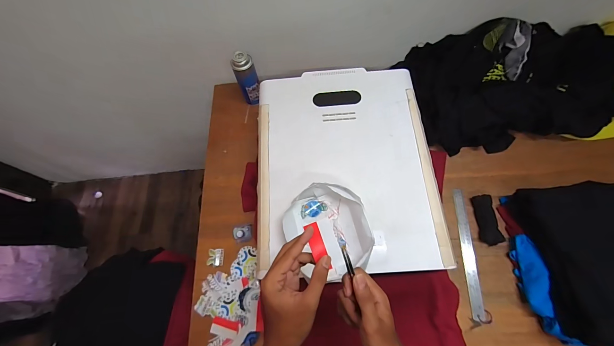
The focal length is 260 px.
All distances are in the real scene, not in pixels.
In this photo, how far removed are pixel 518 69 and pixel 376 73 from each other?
424mm

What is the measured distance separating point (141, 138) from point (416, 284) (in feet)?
5.51

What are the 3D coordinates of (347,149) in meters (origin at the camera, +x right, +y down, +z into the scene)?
(0.097, -0.057, 0.632)

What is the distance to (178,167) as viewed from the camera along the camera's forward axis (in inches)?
65.65

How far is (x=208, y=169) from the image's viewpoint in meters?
0.80

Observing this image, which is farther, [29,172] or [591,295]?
[29,172]

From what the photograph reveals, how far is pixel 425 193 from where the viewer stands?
575mm

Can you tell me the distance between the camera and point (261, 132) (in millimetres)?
656

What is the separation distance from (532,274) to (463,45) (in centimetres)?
64.8

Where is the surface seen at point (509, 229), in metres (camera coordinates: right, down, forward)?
(0.522, 0.144, 0.679)

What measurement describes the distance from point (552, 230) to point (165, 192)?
5.741ft

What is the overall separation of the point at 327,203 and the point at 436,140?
1.394ft

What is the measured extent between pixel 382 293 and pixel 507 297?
484 millimetres

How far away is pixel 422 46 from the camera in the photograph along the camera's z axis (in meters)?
0.85

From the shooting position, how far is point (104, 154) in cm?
157.9

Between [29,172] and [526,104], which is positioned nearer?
[526,104]

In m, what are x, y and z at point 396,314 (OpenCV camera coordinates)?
(0.203, 0.322, 0.601)

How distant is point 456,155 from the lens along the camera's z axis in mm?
777

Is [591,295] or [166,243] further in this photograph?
[166,243]

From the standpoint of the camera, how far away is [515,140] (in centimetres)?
77.5

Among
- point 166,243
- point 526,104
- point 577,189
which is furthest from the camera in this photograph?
point 166,243

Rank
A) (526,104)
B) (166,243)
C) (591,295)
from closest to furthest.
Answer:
(591,295), (526,104), (166,243)

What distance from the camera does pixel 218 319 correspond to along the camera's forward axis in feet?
2.10
